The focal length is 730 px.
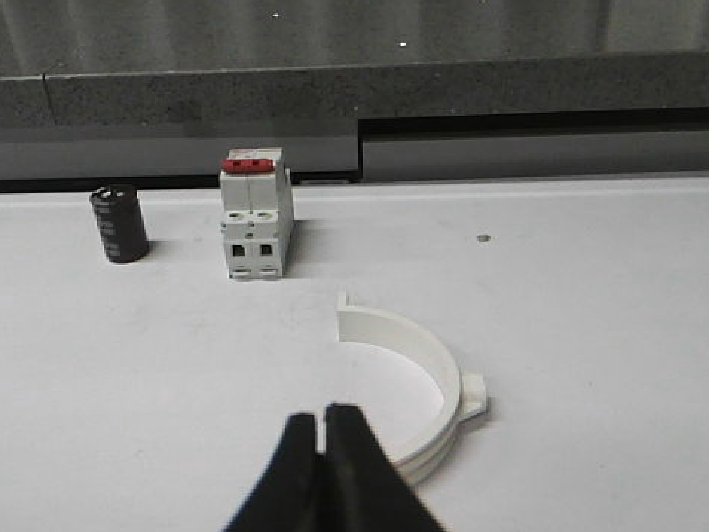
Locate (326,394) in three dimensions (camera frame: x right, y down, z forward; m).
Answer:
(-0.014, 0.065, 0.369)

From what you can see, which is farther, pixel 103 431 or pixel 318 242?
pixel 318 242

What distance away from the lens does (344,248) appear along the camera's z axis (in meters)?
0.490

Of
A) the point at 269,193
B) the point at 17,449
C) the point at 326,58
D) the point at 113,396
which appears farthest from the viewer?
the point at 326,58

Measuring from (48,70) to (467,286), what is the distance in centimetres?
34.9

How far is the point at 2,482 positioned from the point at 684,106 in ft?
1.567

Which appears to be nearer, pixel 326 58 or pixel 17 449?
pixel 17 449

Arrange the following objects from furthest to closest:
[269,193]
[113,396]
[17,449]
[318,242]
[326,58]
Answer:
[326,58] > [318,242] > [269,193] > [113,396] > [17,449]

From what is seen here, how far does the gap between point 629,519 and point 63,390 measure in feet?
0.906

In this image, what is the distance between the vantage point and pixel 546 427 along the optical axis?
1.129ft

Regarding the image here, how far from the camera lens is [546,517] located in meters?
0.301

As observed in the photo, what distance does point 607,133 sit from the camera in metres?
0.553

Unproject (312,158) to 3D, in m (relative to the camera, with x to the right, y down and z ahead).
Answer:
(-0.033, -0.085, 0.574)

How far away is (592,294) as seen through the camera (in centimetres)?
43.3

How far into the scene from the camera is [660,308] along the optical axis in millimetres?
419

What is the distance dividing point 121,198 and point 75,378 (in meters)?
0.132

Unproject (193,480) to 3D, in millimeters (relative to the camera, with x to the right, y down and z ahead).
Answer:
(-72, 96, 324)

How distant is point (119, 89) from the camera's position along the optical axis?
1.729 ft

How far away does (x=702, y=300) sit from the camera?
16.64 inches

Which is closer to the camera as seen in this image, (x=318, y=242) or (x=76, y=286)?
(x=76, y=286)

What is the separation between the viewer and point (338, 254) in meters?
0.483

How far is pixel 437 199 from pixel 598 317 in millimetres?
168

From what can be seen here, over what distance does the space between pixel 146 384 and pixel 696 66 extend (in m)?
0.406
